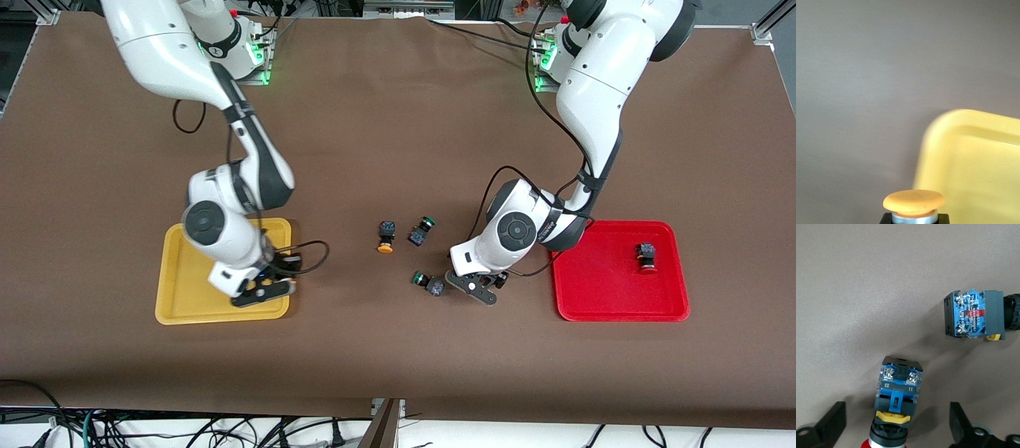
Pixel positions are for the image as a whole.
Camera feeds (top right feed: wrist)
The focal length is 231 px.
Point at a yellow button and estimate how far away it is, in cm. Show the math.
Location: (913, 204)
Opposite edges: (883, 203), (943, 203)
Span in the image = 943 - 883 = 60 px
Physical span ≈ 3.9 cm
Depth = focal length · physical span / span in the image = 231 · 3.9 / 60 = 15.0 cm
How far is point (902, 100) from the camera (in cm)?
24.1
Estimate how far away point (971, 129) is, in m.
0.221
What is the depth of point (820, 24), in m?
0.242
